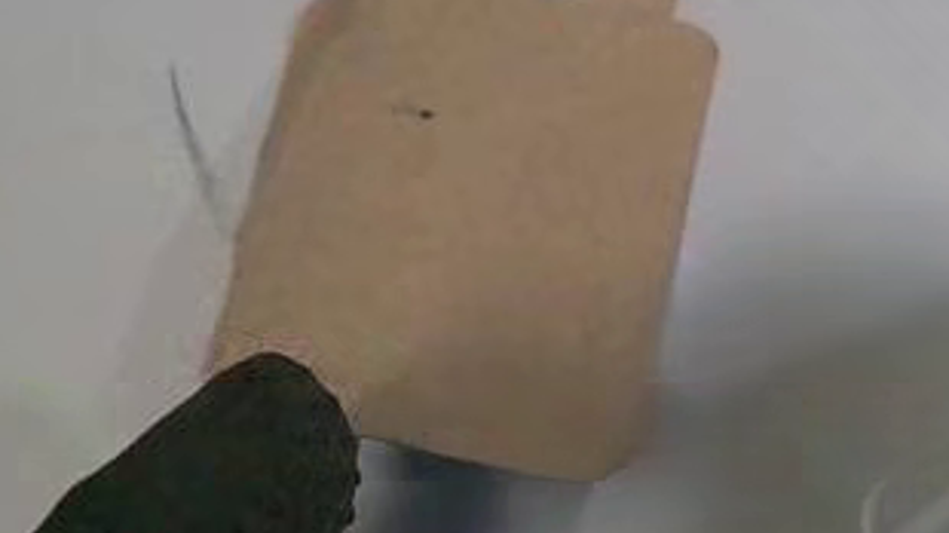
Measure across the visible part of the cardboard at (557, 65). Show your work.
Real size ≈ 6.4 cm
Edge pixels: (309, 15), (708, 96)
Apparent size = √((708 − 309)² + (96 − 15)²) = 407 px
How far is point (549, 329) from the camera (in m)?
0.16
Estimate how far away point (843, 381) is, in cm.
15.2
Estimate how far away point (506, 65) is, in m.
0.18
